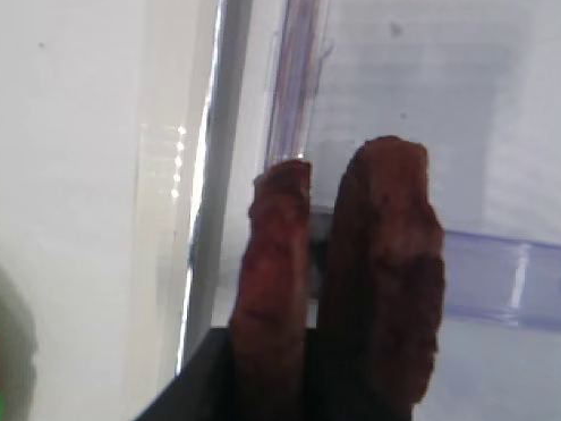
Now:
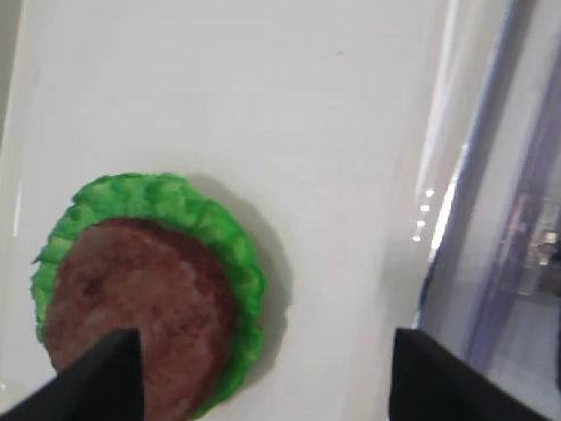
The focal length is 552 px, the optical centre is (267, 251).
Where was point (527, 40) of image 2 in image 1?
[250, 37]
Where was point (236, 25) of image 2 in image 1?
out of view
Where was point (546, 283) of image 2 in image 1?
[299, 287]
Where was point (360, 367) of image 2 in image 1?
[129, 402]
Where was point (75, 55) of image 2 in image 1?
out of view
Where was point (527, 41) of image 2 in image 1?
[250, 38]
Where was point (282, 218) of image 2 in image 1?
[7, 252]
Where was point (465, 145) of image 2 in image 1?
[203, 154]
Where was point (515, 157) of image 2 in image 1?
[254, 163]
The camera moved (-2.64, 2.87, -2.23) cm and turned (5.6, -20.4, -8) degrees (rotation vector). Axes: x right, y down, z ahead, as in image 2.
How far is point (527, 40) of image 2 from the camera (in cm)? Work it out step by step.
Match in image 1: (250, 37)
Lens distortion: small
Without the rotation = (250, 37) rotated by (-5.6, 20.4, 8) degrees = (478, 100)
Shift in y = 100 − 40 = 60 px
Pixels from centre = 100 − 251 = -151 px
Depth = (focal length × move down − pixels from centre × move ahead) ÷ shift = (552 × 2.87 − (-151) × (-2.23)) ÷ 60 = (1584.24 − 336.73) ÷ 60 = 1247.51 ÷ 60 = 20.8 cm
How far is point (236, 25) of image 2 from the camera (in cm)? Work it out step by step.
Match in image 1: out of view, so can't triangulate
Depth ≈ 25.1 cm
